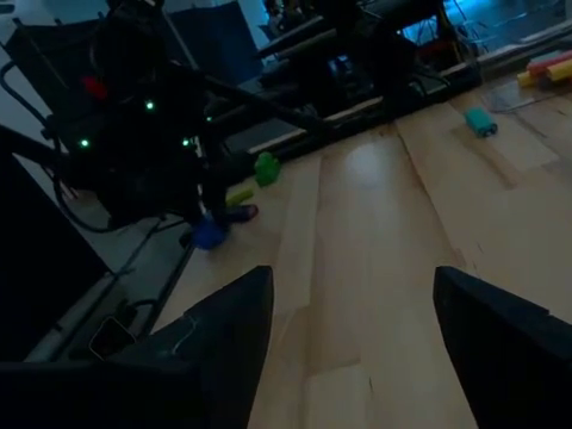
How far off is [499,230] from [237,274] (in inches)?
11.32

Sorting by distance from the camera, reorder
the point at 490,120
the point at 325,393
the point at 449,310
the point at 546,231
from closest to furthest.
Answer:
1. the point at 449,310
2. the point at 325,393
3. the point at 546,231
4. the point at 490,120

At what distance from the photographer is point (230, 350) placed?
0.072m

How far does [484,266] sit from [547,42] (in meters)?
0.548

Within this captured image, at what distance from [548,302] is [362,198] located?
0.265m

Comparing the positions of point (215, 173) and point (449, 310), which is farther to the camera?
point (215, 173)

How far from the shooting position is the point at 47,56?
297.1cm

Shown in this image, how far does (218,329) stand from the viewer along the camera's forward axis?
7.0cm

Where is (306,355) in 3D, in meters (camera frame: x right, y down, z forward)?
(0.017, 0.113, 0.309)

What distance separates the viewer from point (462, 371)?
0.287ft

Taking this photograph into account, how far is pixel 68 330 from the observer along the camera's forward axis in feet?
8.137

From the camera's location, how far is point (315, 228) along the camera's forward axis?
0.475 meters

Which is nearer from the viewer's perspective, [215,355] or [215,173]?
[215,355]

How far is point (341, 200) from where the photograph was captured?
1.658 ft

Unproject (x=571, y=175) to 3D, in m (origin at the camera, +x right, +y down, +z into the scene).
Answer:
(0.267, -0.036, 0.340)

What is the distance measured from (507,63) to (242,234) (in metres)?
0.523

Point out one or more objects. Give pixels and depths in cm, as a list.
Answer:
- green block (266,168): 66.9 cm

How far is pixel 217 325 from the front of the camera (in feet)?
0.235
